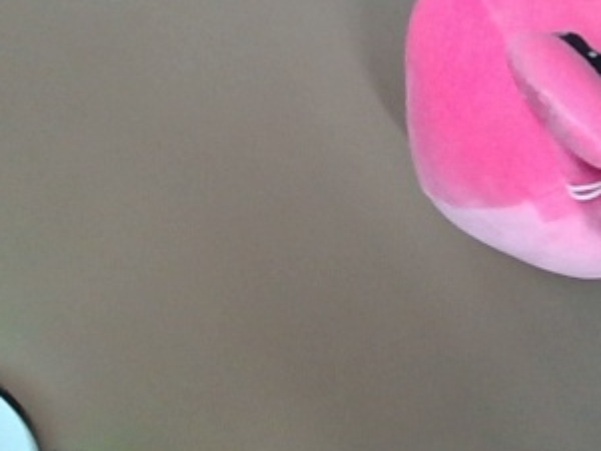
- Is pixel (304, 8) out past 0.21 m from the camera?
- yes
- Report the depth value at pixel (386, 102). Measure in m.
- 0.466 m
- Camera distance of pixel (230, 398)? Measure in m.
- 0.577 m
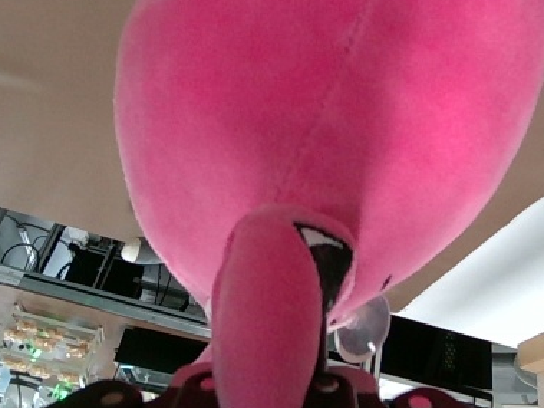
- Is pixel (484, 277) out past 0.8 m from the camera?
- yes
- Report the depth value at pixel (484, 200). Measure in m.
- 0.162 m
- Camera distance of pixel (102, 214)? Measure in m.
- 1.280 m
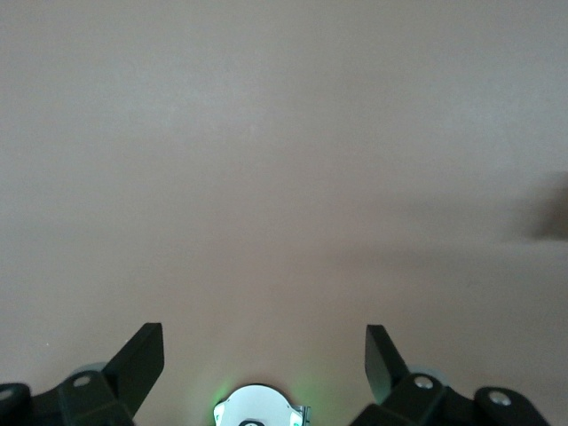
- Is pixel (420, 250) out past 0.27 m from the camera?
- yes
- Report the depth value at pixel (464, 147). Measure in m.
- 0.559 m
- Camera distance of pixel (140, 93)? Measure in m.
- 0.584 m
